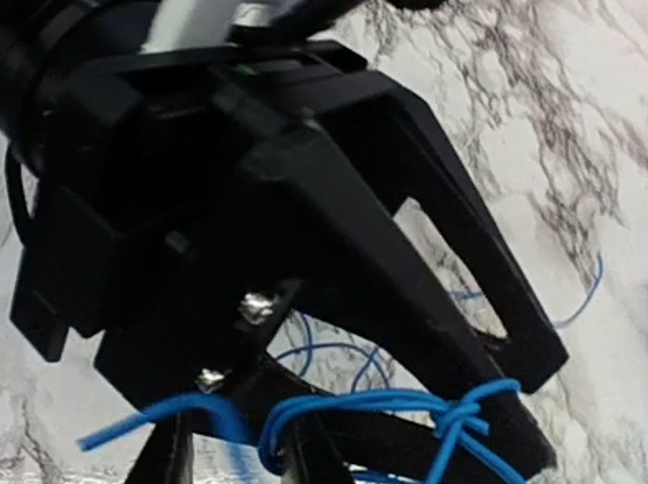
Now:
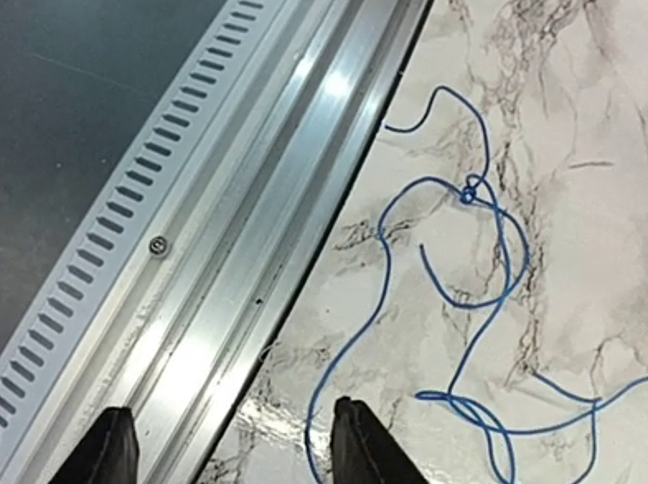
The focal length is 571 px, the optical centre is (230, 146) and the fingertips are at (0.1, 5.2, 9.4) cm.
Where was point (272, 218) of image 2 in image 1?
out of view
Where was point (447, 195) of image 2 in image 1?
[10, 227]
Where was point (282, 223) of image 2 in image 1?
out of view
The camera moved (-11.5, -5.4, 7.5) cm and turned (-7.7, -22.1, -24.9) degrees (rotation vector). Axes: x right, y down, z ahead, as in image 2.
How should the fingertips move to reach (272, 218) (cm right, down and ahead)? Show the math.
Match in image 1: out of view, so can't triangulate
Estimated depth ≈ 29.7 cm
Right of the camera = (x - centre x) * depth / focal length = (272 - 230) * 29.7 / 571 = 2.2 cm
Down from the camera = (y - centre y) * depth / focal length = (218 - 146) * 29.7 / 571 = 3.7 cm
From the fingertips = (right, down, depth) - fingertips = (2.2, 3.7, 29.7) - (0.1, 5.2, 9.4) = (2.1, -1.5, 20.3) cm
Would the fingertips close on that exact spot? no
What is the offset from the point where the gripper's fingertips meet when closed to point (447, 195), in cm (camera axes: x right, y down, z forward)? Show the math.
Match in image 1: (10, 227)
Lens distortion: too large to triangulate
Estimated depth ≈ 28.1 cm
Right of the camera ≈ 11.3 cm
Down from the camera ≈ 2.5 cm
From the fingertips = (right, down, depth) - fingertips = (11.3, 2.5, 28.1) - (0.1, 5.2, 9.4) = (11.2, -2.7, 18.7) cm
Would the fingertips close on that exact spot? no
